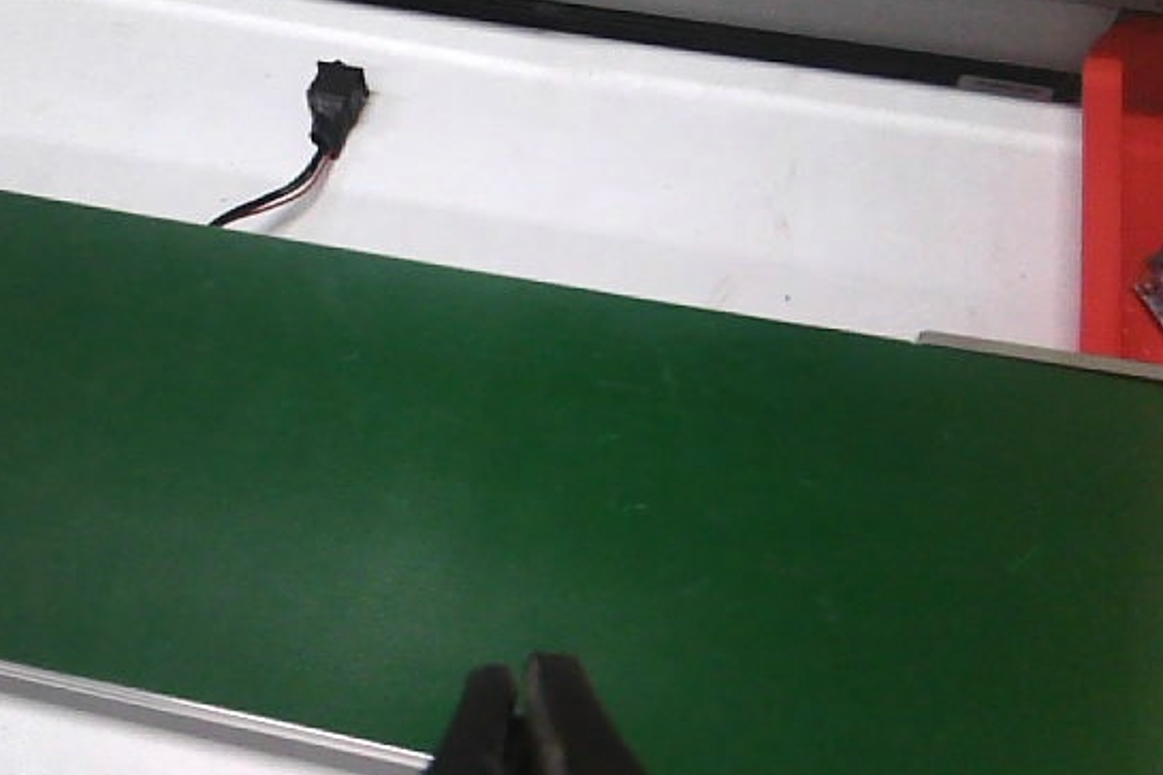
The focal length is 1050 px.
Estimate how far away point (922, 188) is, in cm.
42.3
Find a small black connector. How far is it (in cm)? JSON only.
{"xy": [338, 92], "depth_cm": 44.0}
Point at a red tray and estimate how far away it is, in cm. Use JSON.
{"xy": [1144, 75], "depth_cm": 41.5}
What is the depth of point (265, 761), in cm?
34.0
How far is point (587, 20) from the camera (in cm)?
47.0
